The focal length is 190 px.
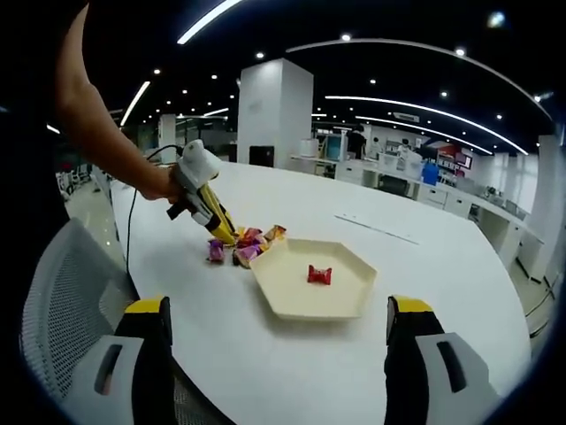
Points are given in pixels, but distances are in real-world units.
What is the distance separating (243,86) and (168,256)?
3593mm

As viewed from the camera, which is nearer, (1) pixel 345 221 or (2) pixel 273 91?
(1) pixel 345 221

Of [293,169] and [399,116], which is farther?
[399,116]

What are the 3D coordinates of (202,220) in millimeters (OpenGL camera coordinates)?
(-142, -9, -324)

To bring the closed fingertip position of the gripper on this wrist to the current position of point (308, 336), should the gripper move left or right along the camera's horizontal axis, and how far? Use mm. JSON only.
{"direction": "right", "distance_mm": 28}

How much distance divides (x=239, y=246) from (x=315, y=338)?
253mm

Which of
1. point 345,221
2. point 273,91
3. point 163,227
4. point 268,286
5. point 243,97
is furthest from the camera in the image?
point 243,97

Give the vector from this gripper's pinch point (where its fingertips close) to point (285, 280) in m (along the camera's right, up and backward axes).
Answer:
(0.000, -0.056, -0.182)

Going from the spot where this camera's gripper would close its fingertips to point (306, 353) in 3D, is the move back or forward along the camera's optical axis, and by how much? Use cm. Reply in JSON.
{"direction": "forward", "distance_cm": 5.6}

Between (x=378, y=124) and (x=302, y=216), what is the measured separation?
6720mm

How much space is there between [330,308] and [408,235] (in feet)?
1.37

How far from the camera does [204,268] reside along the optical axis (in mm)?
328

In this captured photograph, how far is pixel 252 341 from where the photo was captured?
198 millimetres

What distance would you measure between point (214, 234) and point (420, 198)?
2.39 m

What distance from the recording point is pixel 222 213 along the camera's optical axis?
0.38 metres

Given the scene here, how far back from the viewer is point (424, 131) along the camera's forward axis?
4477 mm

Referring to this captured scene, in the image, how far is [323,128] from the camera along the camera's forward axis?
5.59m

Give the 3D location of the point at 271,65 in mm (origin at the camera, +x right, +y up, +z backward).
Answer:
(-132, 2528, -2391)

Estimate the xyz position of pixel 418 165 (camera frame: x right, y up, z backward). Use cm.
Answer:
(179.3, 65.3, -183.0)

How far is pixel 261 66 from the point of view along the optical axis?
251.0 centimetres

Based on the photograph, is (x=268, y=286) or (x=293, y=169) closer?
(x=268, y=286)

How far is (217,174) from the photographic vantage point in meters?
0.32

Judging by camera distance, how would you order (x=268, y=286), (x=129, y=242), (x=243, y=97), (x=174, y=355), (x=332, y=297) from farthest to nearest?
(x=243, y=97), (x=129, y=242), (x=268, y=286), (x=332, y=297), (x=174, y=355)

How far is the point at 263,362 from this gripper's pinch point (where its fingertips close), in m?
0.13

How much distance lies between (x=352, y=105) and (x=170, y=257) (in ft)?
21.10

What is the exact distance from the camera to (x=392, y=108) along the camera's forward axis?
427.9 cm

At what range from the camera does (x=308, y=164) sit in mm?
3456
